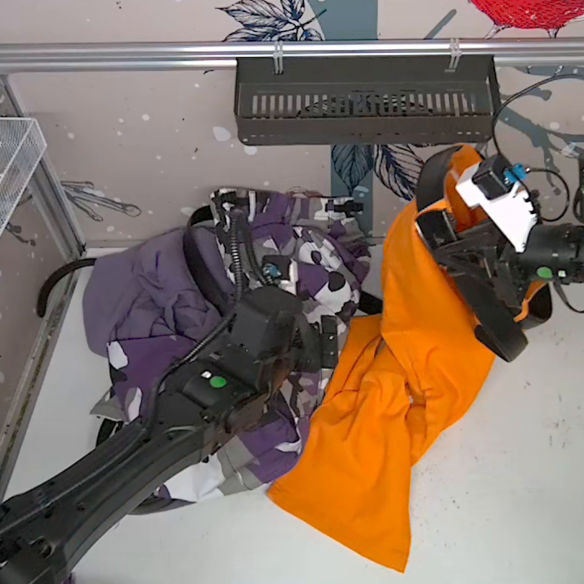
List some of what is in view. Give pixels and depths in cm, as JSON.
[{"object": "black hanging wire basket", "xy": [280, 100], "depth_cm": 95.9}]
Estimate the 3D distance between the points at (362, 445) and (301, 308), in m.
0.365
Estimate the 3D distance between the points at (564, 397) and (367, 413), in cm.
34.6
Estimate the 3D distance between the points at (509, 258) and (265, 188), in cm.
69.4
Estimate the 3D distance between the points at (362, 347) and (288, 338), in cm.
42.4
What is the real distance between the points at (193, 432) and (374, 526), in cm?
41.3
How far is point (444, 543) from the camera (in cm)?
84.6
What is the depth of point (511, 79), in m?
1.007
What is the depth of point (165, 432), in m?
0.522
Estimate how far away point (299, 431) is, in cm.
89.8
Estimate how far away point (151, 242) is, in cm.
121.5
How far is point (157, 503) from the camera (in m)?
0.854
